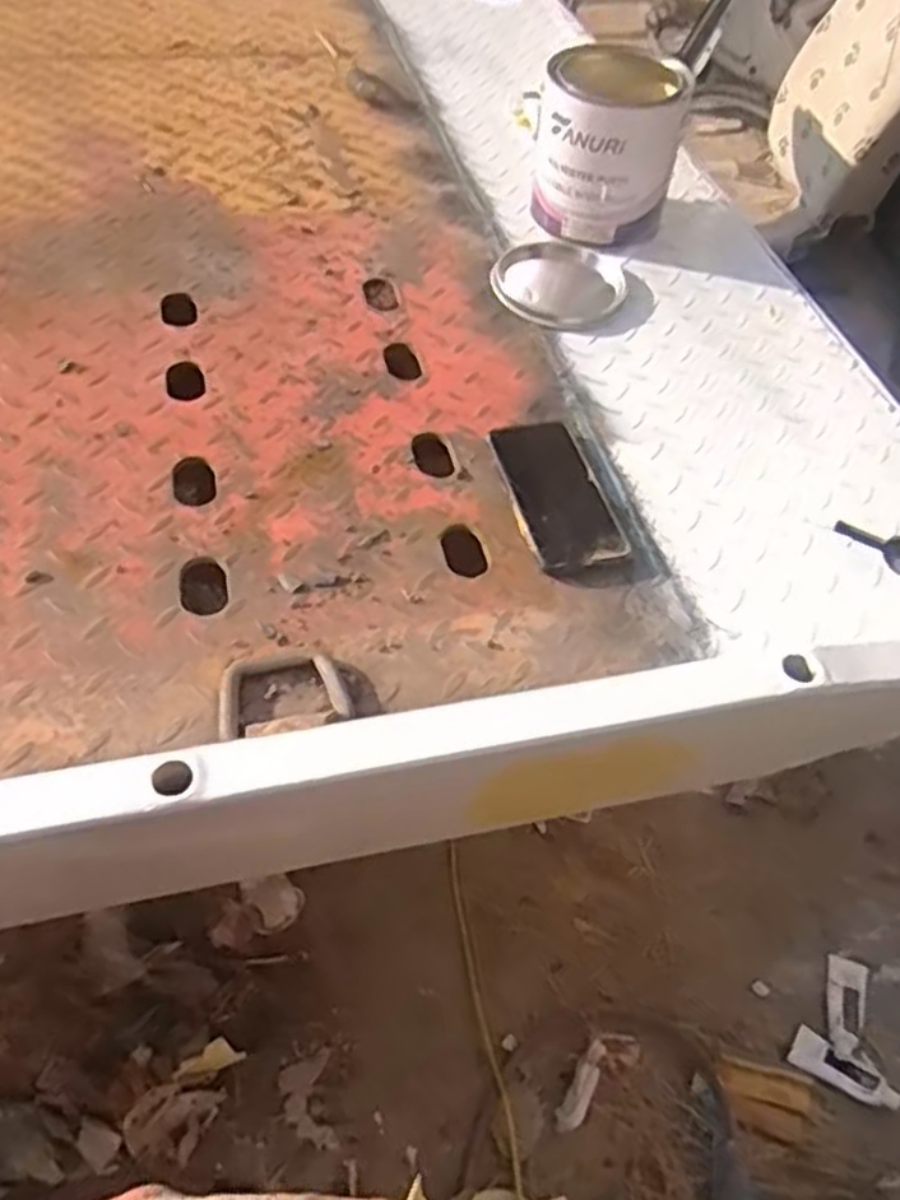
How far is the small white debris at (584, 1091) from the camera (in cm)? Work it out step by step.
Edges: (602, 1039), (559, 1134)
Physical size ≈ 15.0 cm
Apparent size = √((602 - 559)² + (1134 - 1039)²) = 104 px
Focal length ≈ 880 px
Depth = focal length · physical size / apparent size = 880 · 15.0 / 104 = 126.9 cm
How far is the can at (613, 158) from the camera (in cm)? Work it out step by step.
Edges: (613, 43), (613, 247)
Physical size ≈ 22.2 cm
Apparent size = 247 - 43 = 204 px
Depth = focal length · physical size / apparent size = 880 · 22.2 / 204 = 95.8 cm
